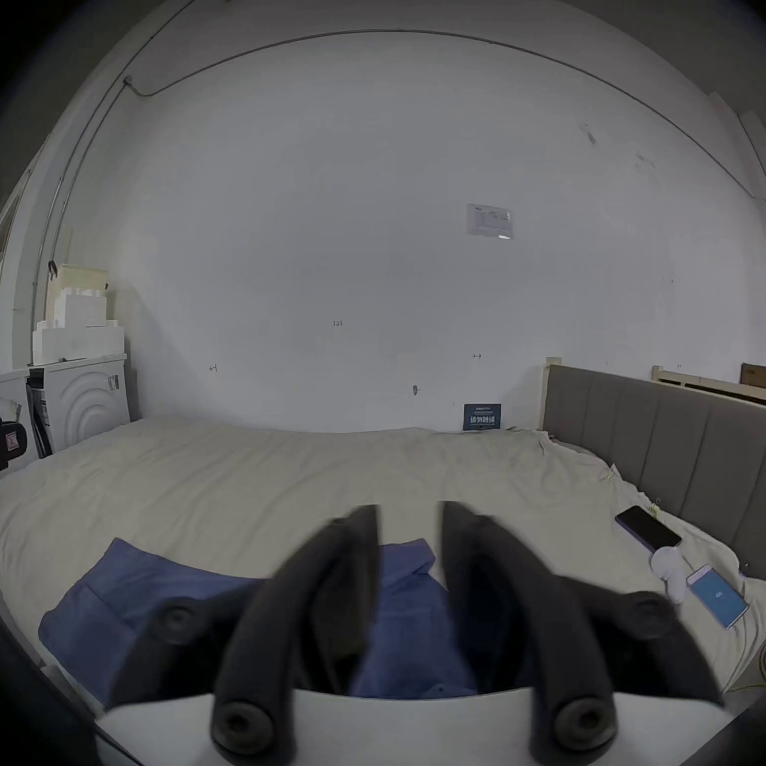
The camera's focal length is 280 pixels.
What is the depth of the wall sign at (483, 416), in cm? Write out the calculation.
True span: about 17.4 cm
Edges: (463, 417), (500, 416)
Span in pixels = sqrt((500 - 463)^2 + (417 - 416)^2) = 37 px
Distance from the camera = focal length * true span / span in pixels = 280 * 17.4 / 37 = 131.7 cm
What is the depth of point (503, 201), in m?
1.128
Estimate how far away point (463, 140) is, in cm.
106.6
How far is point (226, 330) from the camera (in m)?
1.139
